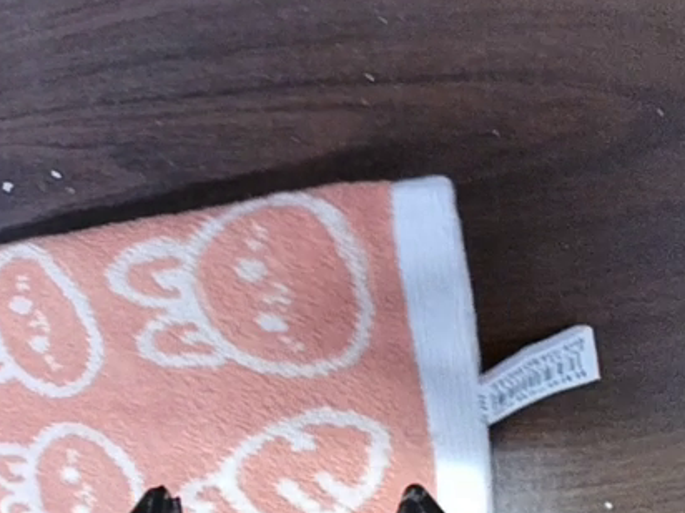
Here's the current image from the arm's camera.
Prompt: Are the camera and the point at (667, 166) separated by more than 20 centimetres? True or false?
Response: False

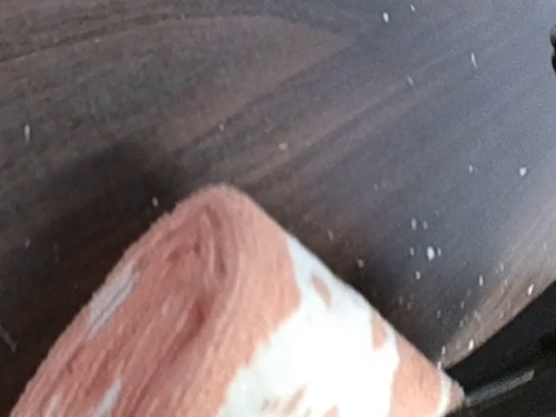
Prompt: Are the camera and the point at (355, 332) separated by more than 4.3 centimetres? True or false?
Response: True

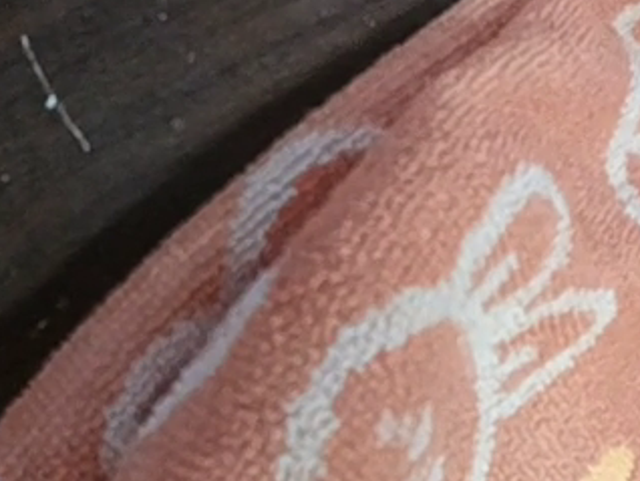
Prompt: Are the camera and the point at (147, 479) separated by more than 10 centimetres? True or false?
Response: False

